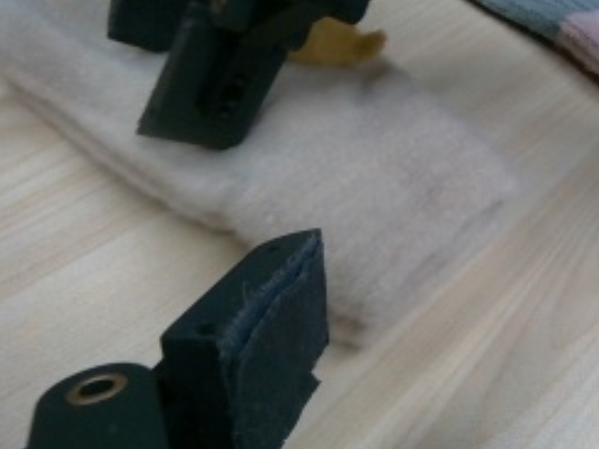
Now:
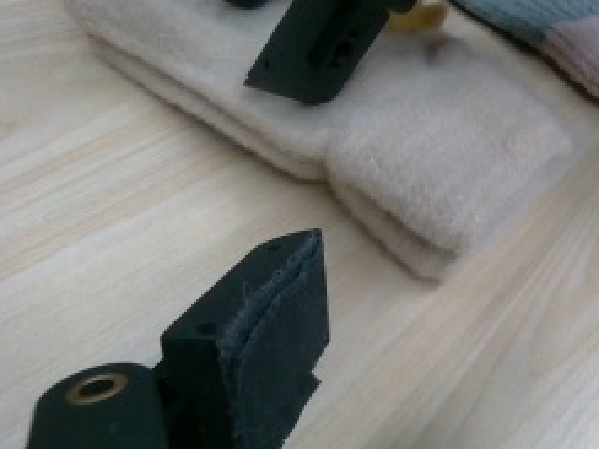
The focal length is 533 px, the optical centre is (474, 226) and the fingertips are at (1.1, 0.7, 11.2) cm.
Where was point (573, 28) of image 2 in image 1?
[586, 19]
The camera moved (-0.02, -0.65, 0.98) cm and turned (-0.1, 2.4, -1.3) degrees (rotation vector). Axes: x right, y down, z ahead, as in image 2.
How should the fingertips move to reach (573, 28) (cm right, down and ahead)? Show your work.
Match in image 1: (586, 19)
Lens distortion: small
Corrected for the turn = (586, 19) rotated by (0.1, -2.4, 1.3) degrees = (568, 22)
Disparity in y = 22 - 28 = -6 px, too small to triangulate
Depth by eye ≈ 26.4 cm
Right of the camera = (x - centre x) * depth / focal length = (573 - 474) * 26.4 / 533 = 4.9 cm
Down from the camera = (y - centre y) * depth / focal length = (28 - 226) * 26.4 / 533 = -9.8 cm
Offset = (right, down, depth) - fingertips = (4.9, -9.8, 26.4) - (1.1, 0.7, 11.2) = (3.8, -10.5, 15.2) cm
Would the fingertips close on that exact spot? no
